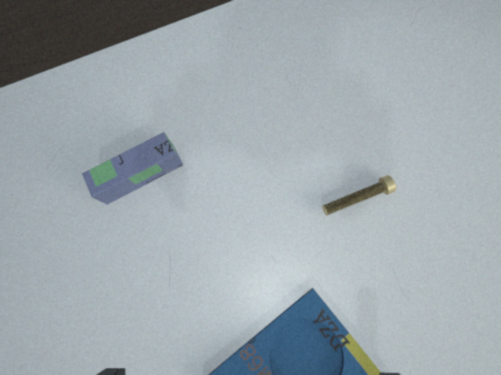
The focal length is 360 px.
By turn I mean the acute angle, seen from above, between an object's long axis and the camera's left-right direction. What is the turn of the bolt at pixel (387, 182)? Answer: ~22 degrees.
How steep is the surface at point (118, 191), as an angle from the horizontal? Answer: ~90 degrees.
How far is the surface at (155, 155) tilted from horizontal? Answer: ~0 degrees.
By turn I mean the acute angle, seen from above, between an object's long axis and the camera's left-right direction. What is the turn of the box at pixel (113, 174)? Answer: ~28 degrees.
